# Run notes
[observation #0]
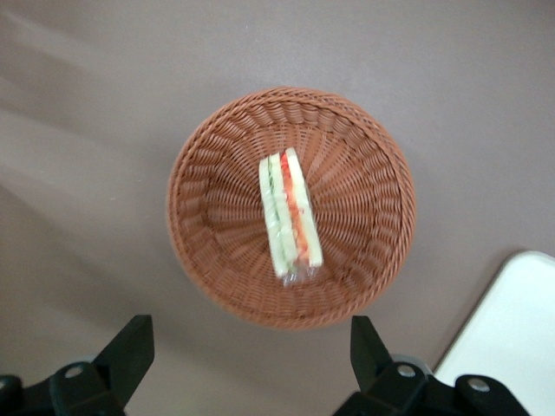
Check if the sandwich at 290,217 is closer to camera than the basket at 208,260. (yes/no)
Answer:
Yes
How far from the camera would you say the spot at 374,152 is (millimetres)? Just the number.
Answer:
388
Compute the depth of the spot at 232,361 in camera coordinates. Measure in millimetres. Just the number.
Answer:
508
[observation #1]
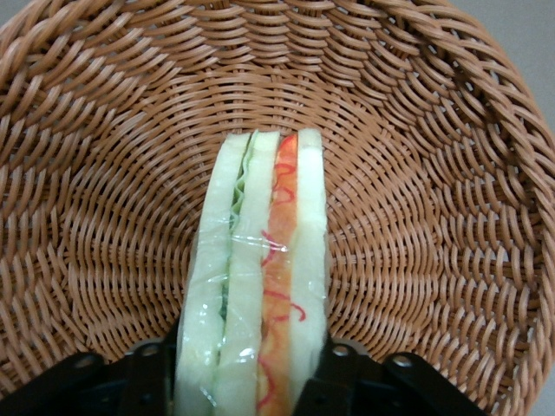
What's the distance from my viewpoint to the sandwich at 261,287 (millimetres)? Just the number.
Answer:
120
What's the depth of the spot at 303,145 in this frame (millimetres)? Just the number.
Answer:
151
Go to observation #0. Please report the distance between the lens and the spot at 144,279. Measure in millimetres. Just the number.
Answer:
486
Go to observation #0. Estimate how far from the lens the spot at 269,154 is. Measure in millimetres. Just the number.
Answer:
423
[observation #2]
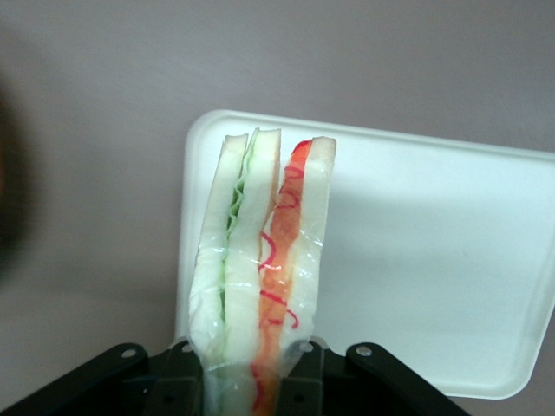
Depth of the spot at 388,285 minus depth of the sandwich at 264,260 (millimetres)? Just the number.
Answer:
228
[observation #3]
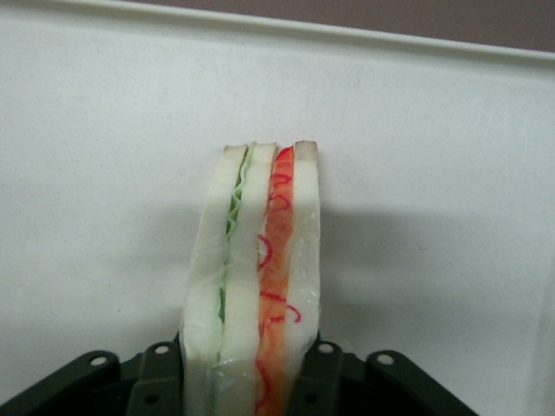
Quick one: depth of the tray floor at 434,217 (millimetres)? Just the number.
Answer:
189
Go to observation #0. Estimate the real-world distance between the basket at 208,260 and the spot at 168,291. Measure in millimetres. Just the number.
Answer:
98
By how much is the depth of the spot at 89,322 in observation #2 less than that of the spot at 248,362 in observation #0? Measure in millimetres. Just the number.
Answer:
170
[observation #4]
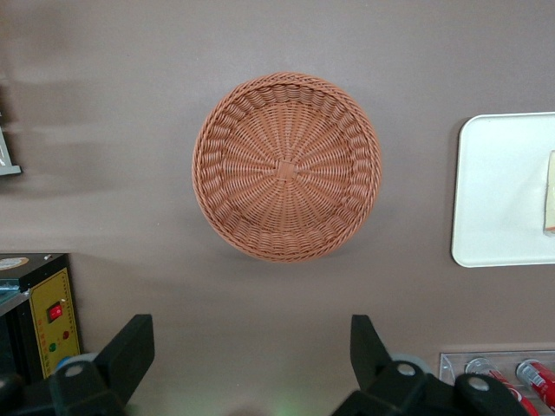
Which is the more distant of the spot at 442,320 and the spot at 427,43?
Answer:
spot at 442,320
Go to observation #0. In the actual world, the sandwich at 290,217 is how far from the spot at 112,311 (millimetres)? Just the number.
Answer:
330
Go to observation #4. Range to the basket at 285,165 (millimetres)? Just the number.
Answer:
562
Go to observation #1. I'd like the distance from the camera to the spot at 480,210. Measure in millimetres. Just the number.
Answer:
170
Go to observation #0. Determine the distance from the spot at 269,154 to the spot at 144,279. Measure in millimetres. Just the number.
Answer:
257
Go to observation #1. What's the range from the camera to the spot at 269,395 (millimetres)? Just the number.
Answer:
107
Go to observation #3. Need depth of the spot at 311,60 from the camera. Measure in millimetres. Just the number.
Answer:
171
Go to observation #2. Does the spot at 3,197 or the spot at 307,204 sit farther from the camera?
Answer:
spot at 3,197
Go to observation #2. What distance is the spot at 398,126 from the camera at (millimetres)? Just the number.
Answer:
307
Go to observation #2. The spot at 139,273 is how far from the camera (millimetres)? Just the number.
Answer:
328
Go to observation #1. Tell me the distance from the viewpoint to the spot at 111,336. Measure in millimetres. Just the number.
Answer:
191
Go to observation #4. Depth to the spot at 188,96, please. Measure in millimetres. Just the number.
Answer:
546
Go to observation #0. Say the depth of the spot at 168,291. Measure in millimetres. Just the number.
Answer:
488
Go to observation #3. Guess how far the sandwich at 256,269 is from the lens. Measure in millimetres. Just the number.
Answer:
124
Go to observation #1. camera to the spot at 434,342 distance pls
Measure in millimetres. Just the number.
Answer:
195
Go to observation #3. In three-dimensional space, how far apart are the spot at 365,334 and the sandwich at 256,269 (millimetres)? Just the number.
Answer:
105
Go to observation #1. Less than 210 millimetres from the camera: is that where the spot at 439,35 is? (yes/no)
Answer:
Yes
